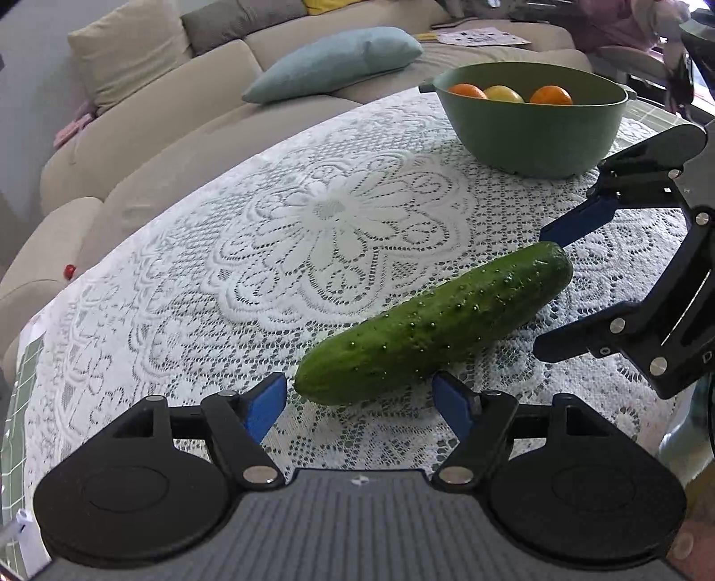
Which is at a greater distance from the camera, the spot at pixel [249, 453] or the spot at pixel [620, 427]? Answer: The spot at pixel [620, 427] lies farther out.
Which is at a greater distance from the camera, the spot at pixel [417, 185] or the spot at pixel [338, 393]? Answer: The spot at pixel [417, 185] lies farther out.
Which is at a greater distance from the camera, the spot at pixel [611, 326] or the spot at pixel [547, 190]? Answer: The spot at pixel [547, 190] lies farther out.
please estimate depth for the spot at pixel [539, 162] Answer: It's about 23 cm away.
